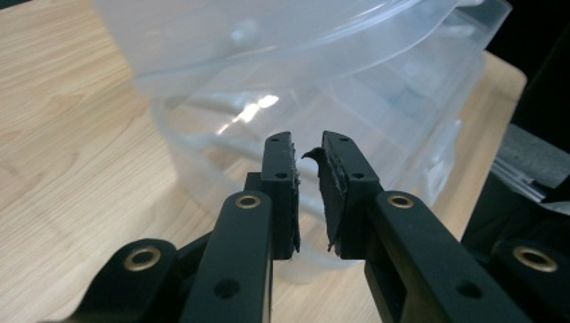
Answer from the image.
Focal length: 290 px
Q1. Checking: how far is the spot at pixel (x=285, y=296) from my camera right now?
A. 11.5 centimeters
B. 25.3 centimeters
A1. B.

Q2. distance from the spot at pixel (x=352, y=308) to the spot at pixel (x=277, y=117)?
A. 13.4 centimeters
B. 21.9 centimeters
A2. B.

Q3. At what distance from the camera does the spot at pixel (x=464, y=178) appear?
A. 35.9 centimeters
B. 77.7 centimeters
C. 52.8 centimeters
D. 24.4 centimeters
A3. A.

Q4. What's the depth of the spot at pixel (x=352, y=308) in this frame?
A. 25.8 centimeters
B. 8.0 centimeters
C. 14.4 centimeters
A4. A.

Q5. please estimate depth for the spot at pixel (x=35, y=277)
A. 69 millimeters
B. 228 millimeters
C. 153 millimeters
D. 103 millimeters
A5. B.

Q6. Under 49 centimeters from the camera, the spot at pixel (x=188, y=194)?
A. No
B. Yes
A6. B.

